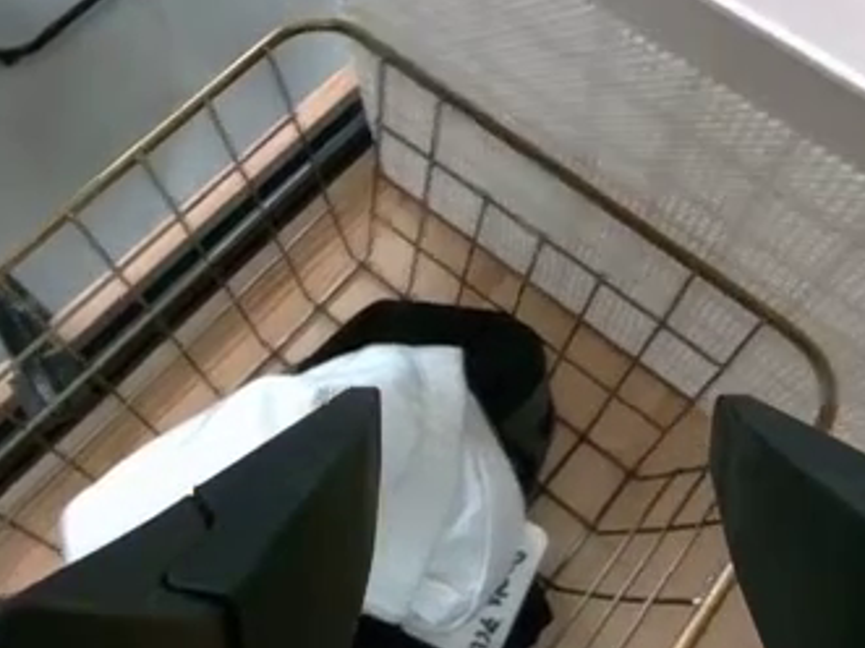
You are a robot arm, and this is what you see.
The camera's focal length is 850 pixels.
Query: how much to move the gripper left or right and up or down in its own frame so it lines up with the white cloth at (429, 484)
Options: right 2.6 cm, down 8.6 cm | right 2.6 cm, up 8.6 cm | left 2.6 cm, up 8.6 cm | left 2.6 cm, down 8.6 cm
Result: left 2.6 cm, down 8.6 cm
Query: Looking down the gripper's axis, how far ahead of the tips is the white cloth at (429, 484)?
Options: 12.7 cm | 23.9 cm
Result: 12.7 cm
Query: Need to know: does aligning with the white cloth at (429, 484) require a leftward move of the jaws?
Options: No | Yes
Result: Yes
